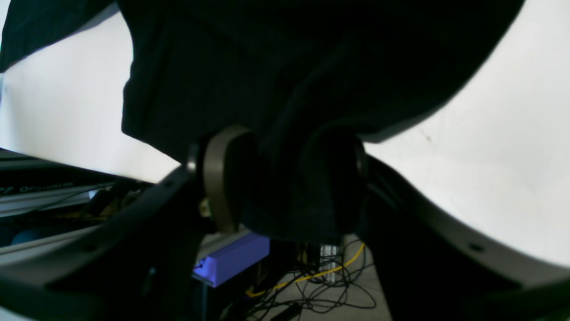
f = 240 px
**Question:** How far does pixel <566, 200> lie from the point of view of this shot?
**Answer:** About 9.0 centimeters.

